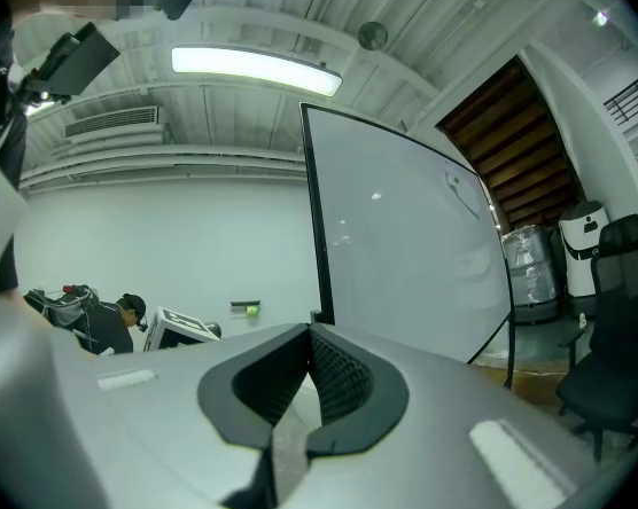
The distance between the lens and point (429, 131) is 1.5 m.
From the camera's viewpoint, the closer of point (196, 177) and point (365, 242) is point (365, 242).
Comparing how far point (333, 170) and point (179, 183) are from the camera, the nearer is point (333, 170).
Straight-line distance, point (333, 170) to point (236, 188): 1.9 m.
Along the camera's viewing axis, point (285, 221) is 2.0 m out.
